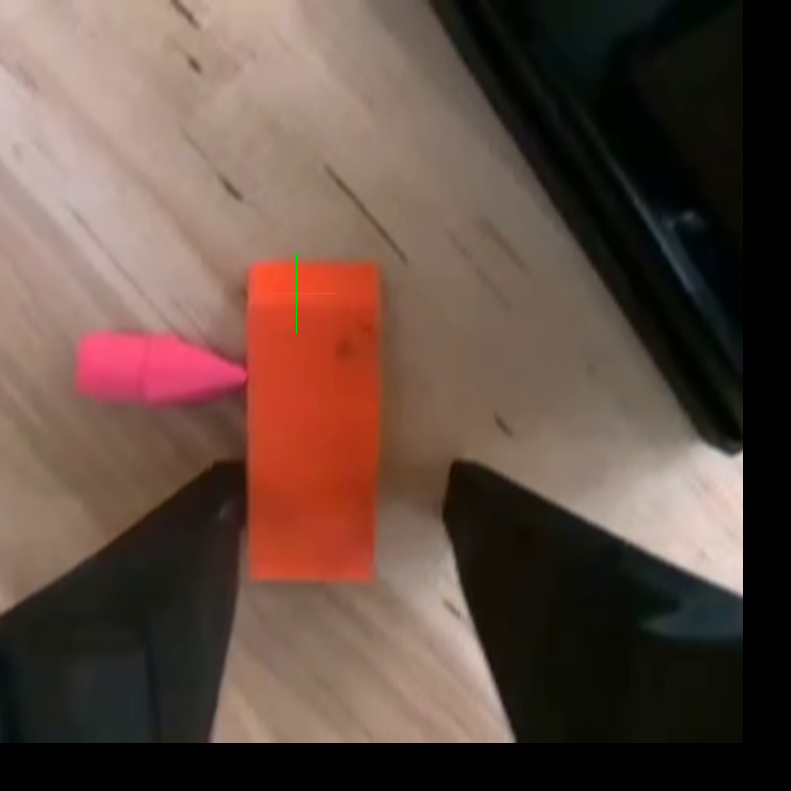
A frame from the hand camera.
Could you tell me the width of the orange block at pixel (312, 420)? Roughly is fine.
~2 centimeters
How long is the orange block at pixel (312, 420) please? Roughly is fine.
~5 centimeters
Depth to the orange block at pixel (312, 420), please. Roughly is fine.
~10 centimeters
